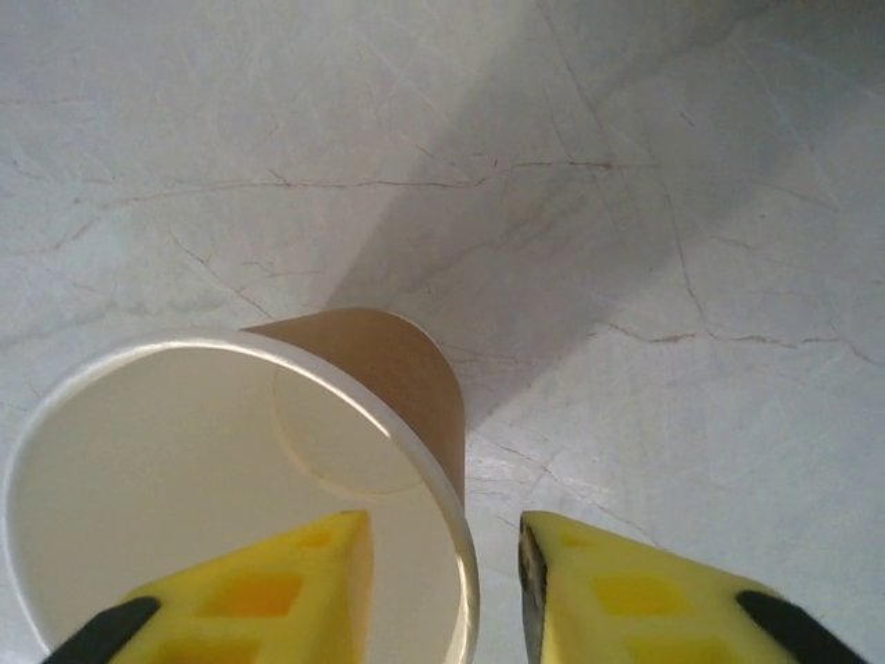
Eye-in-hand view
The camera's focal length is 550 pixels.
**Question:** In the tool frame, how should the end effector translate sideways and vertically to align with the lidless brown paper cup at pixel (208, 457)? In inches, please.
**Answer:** 2.5 inches to the left; 0.8 inches down

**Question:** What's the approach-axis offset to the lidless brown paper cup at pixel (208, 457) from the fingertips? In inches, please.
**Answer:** ~1.8 inches

